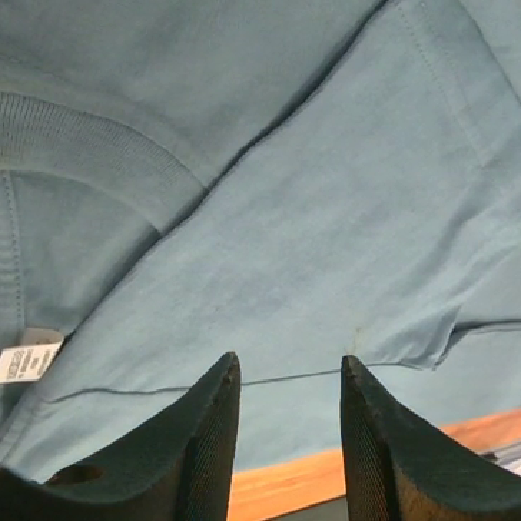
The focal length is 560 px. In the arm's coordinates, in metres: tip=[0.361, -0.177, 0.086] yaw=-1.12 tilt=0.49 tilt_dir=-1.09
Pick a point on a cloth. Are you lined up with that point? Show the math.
Cloth: at (176, 156)
Spot straight below the gripper: (198, 220)
Error right in the picture ≈ -0.003 m
Error up in the picture ≈ 0.026 m
Picture right, in the arm's axes = (cos(yaw), sin(yaw)) = (cos(-1.12), sin(-1.12)) = (0.436, -0.900)
Picture up, in the arm's axes = (-sin(yaw), cos(yaw)) = (0.900, 0.436)
Move = error right × picture right + error up × picture up = -0.003 × (0.436, -0.900) + 0.026 × (0.900, 0.436) = (0.022, 0.014) m
Goal = tip + move = (0.361, -0.177) + (0.022, 0.014) = (0.383, -0.163) m
Distance to move = √(0.022² + 0.014²) = 0.026 m
Lined up (within 0.02 m)? 0.026 ≥ 0.02, so no
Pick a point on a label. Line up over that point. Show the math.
Label: at (23, 364)
Spot straight below the gripper: (198, 220)
Error right in the picture ≈ -0.070 m
Error up in the picture ≈ -0.037 m
Picture right, in the arm's axes = (cos(yaw), sin(yaw)) = (cos(-1.12), sin(-1.12)) = (0.436, -0.900)
Picture up, in the arm's axes = (-sin(yaw), cos(yaw)) = (0.900, 0.436)
Move = error right × picture right + error up × picture up = -0.070 × (0.436, -0.900) + (-0.037) × (0.900, 0.436) = (-0.064, 0.047) m
Goal = tip + move = (0.361, -0.177) + (-0.064, 0.047) = (0.297, -0.130) m
Distance to move = √((-0.064)² + 0.047²) = 0.079 m
Lined up already (within 0.02 m)? 0.079 ≥ 0.02, so no
